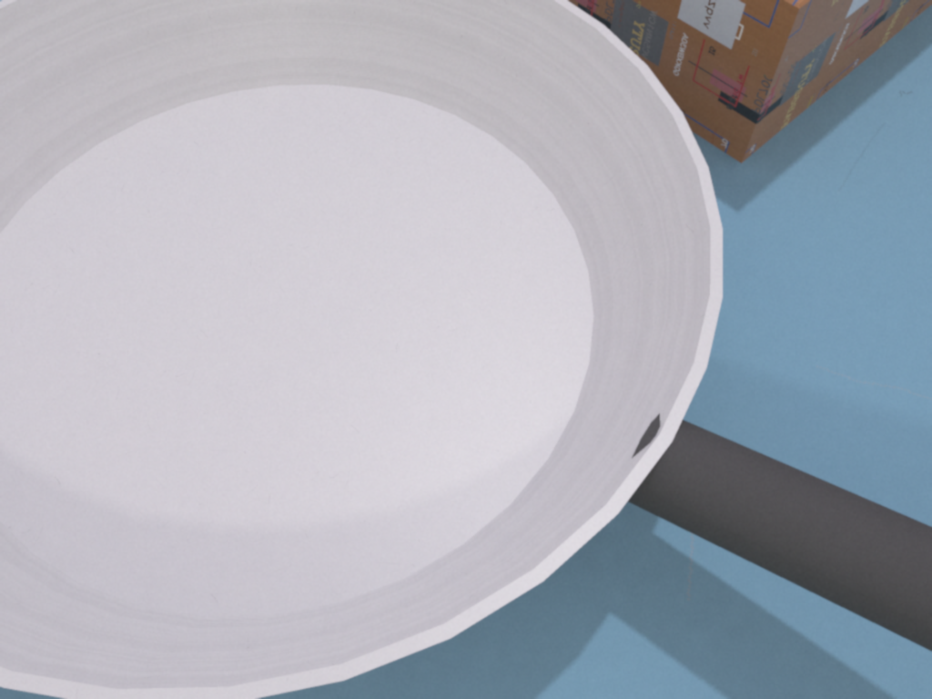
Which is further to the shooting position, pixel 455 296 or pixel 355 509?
pixel 455 296

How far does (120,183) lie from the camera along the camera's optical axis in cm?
27.8

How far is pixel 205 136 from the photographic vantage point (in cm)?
28.9

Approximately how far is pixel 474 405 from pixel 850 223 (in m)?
0.138

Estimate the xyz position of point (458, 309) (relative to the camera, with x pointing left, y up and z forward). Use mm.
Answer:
(2, 12, 251)

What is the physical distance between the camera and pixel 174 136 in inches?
11.39

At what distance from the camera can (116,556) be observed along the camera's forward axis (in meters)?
0.212

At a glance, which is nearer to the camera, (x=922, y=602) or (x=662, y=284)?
(x=922, y=602)

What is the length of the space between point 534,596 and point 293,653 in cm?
6.5

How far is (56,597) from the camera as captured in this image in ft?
0.644

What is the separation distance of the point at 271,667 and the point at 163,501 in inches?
2.85

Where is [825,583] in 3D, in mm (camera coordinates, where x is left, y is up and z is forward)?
(-70, -46, 168)

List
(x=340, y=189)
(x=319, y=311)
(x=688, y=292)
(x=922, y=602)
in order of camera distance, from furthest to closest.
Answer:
(x=340, y=189) > (x=319, y=311) > (x=688, y=292) > (x=922, y=602)

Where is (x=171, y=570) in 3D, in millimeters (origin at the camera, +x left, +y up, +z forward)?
(72, -54, 210)

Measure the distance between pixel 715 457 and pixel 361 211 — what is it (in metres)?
0.142

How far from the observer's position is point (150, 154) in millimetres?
285

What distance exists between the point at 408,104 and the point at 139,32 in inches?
3.59

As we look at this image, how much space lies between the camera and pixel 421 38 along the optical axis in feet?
0.948

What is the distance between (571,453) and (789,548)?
0.061 metres

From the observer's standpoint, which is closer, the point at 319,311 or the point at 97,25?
the point at 319,311

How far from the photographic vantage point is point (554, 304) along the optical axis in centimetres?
25.2

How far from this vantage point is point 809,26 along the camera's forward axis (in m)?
0.251

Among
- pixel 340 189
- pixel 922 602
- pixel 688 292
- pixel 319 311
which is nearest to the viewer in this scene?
pixel 922 602
